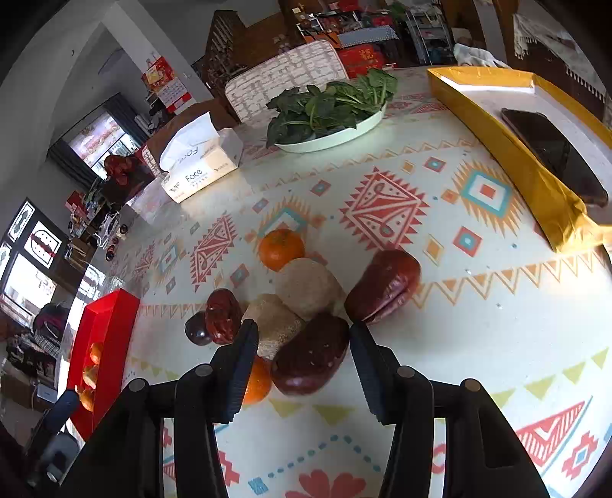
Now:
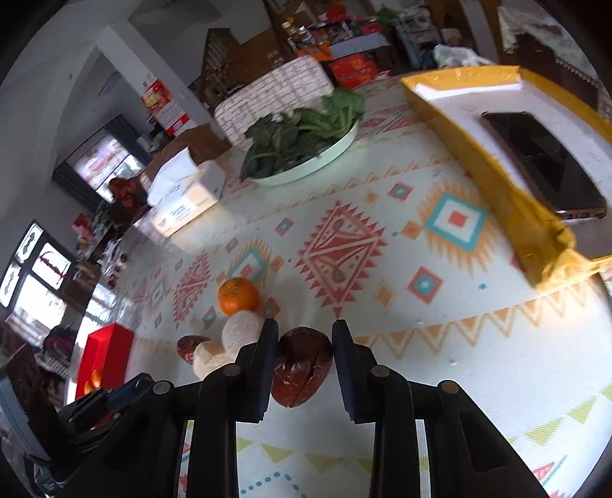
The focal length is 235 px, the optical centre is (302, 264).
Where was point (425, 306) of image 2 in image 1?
[470, 258]
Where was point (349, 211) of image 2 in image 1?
[389, 177]
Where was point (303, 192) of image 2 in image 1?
[336, 159]
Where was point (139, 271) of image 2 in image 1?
[143, 239]
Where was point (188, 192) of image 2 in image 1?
[207, 156]
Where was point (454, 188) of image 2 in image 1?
[482, 166]
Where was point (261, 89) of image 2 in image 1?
[274, 68]
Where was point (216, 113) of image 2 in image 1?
[227, 89]
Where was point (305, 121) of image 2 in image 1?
[340, 94]
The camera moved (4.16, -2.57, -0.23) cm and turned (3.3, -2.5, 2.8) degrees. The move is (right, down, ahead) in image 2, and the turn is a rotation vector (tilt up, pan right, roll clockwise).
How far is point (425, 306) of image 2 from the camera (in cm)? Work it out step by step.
Match in image 1: (470, 258)
Lens distortion: too large to triangulate
Estimated depth ~ 11.8 cm
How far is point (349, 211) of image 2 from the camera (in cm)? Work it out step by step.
Match in image 1: (389, 177)
Lens distortion: too large to triangulate
Estimated depth ~ 19.1 cm
